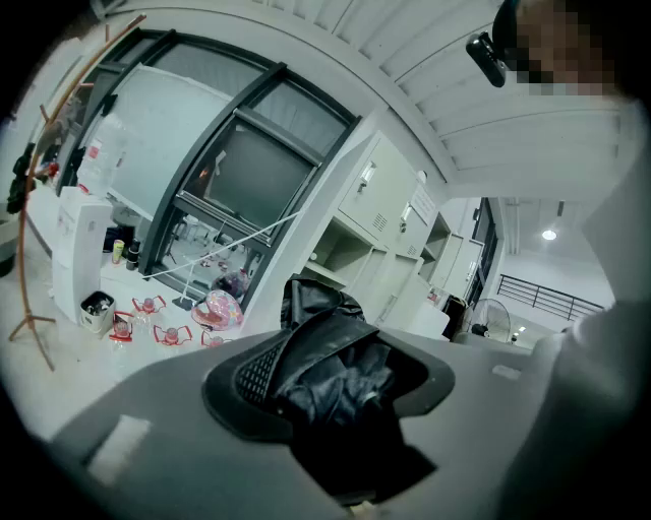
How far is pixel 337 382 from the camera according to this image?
76 millimetres

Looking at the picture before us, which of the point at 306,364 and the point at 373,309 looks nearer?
the point at 306,364

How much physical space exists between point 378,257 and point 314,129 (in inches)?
54.18

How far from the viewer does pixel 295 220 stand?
106.4 centimetres

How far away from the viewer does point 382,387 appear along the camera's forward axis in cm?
7.2

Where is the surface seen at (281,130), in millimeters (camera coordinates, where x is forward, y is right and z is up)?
(972, -360, 1000)

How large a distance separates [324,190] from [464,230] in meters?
2.367

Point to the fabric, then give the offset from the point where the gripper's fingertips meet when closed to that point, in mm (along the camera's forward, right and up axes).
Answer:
(341, 371), offset (-29, 1, -16)

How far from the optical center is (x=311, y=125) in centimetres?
117.4

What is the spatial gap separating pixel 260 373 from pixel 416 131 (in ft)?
6.283

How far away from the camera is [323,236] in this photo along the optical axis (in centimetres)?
98.9

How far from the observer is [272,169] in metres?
1.140

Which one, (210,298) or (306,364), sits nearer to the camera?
(306,364)

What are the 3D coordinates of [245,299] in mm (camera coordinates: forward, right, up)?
(1169, -680, -346)

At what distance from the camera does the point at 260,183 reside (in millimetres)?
1167

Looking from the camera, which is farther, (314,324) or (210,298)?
(210,298)

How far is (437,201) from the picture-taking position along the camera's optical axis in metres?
1.478

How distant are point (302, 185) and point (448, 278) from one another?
1260 mm
